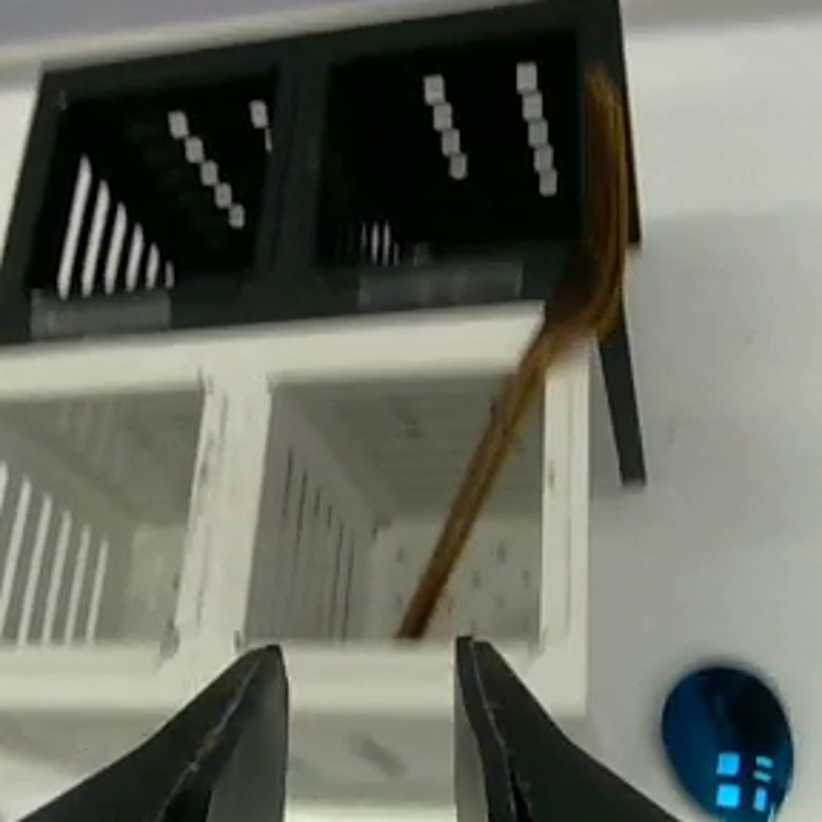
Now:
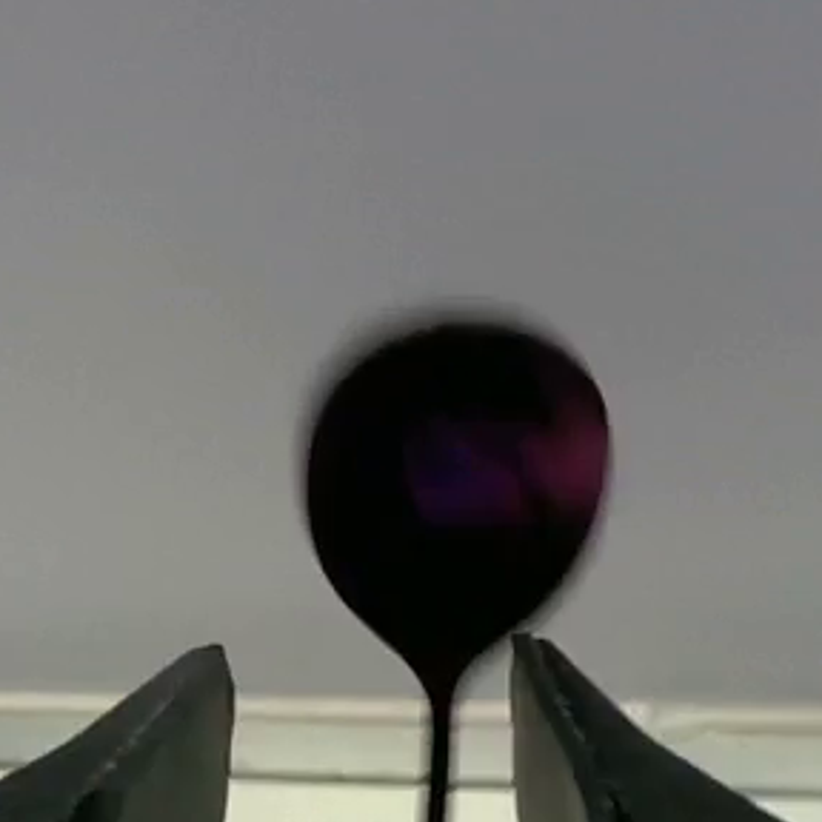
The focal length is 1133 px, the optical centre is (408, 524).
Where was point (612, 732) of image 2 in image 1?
on the gripper
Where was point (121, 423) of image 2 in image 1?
out of view
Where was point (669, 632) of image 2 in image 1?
out of view
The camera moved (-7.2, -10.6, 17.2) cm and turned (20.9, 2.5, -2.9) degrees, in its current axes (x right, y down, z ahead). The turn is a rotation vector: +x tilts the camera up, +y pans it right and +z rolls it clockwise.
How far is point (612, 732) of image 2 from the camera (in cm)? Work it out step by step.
In image 1: it moves with the camera, so can't triangulate
Depth: about 10.8 cm
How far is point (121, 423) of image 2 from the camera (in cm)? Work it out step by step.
In image 1: out of view, so can't triangulate
Depth: about 32.6 cm
